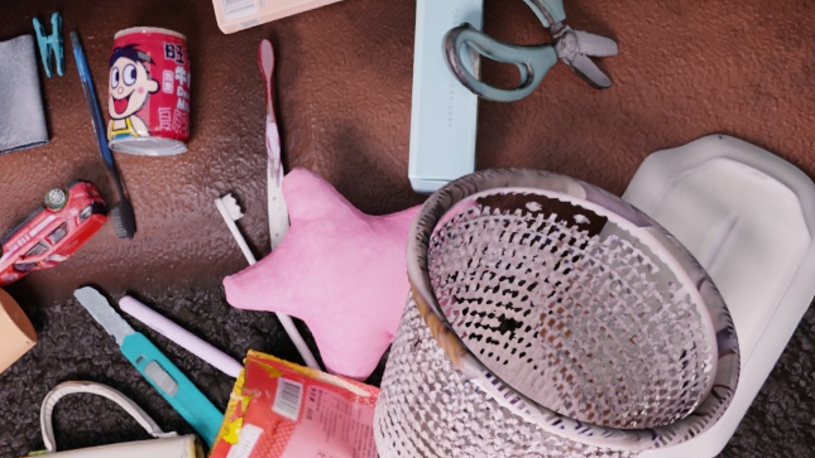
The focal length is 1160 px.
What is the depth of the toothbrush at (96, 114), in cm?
98.2
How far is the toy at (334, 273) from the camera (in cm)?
89.8
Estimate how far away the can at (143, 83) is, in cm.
94.8
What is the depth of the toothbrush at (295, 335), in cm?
94.5
